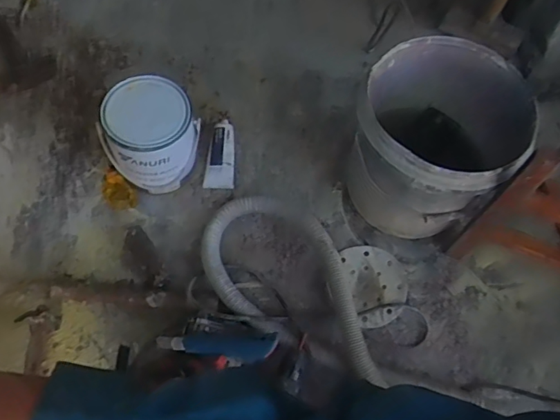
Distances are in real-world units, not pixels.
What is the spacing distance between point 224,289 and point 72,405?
1.915 ft

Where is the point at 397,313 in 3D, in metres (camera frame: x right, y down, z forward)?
(0.200, 0.178, 0.876)

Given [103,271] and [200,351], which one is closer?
[200,351]

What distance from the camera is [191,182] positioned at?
0.975 metres

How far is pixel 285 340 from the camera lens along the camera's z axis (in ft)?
2.746

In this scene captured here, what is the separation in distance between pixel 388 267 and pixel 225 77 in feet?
1.751

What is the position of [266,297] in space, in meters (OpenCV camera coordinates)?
(-0.023, 0.149, 0.877)

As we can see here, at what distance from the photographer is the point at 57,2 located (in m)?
1.169

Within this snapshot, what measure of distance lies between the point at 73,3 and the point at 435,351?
3.505 ft

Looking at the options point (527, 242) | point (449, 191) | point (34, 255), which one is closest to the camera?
point (449, 191)

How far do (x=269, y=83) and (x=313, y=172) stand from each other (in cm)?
23.9

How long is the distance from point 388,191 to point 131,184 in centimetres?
47.0

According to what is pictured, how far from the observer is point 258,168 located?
1.003 m

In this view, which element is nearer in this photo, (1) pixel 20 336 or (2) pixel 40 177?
(1) pixel 20 336

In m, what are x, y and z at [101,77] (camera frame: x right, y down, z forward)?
(-0.379, -0.282, 1.092)

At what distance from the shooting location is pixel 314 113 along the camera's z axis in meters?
1.076

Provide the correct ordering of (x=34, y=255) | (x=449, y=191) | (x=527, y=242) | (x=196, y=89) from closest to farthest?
(x=449, y=191), (x=527, y=242), (x=34, y=255), (x=196, y=89)

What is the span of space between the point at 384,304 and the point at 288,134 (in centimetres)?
39.4

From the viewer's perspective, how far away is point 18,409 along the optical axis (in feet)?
0.809

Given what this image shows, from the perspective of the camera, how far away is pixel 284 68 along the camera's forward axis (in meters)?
1.135

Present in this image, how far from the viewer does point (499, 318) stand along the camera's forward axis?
0.897 m

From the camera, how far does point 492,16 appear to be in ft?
3.695
